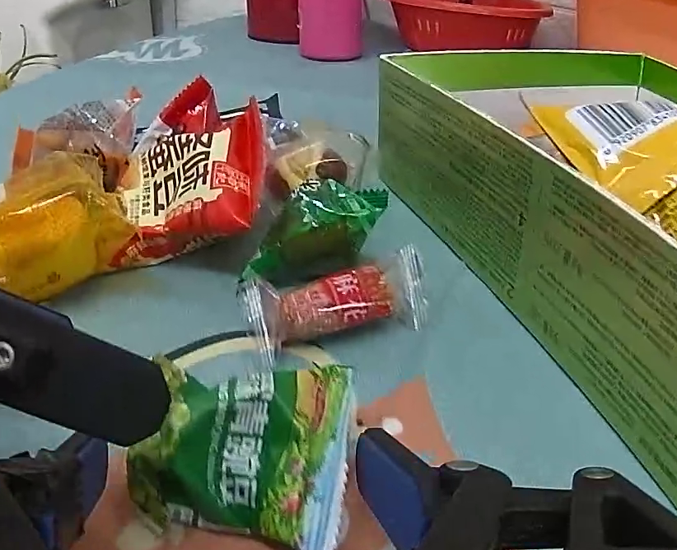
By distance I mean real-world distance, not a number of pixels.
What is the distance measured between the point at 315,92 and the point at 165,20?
50.8cm

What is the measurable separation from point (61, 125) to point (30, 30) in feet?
1.70

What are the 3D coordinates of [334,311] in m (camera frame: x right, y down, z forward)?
(-0.001, 0.013, 0.216)

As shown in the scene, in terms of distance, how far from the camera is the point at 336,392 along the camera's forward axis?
0.14 meters

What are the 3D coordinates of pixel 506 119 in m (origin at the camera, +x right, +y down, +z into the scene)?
(0.103, -0.092, 0.353)

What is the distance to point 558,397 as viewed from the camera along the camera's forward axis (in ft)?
0.67

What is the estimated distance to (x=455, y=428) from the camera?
0.626 feet

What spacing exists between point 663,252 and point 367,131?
0.898 feet

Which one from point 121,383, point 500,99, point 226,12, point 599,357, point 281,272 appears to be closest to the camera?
point 121,383

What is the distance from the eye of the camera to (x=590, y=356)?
7.72 inches

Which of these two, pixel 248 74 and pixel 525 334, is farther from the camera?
pixel 248 74

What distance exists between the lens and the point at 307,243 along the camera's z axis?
0.24 meters

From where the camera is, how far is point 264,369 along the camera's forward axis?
211 mm

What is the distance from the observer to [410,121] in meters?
0.29

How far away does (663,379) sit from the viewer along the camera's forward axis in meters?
0.16

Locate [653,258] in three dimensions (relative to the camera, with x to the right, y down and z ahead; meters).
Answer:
(0.092, -0.005, 0.161)

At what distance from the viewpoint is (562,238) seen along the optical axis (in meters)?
0.20

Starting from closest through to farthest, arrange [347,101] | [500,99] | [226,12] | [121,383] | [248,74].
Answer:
[121,383], [500,99], [347,101], [248,74], [226,12]

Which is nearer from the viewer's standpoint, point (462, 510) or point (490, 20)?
point (462, 510)

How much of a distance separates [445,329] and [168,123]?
18.0 cm

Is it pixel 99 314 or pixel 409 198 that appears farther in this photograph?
pixel 409 198

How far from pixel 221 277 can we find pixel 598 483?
195 mm

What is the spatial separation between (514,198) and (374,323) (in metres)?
0.07
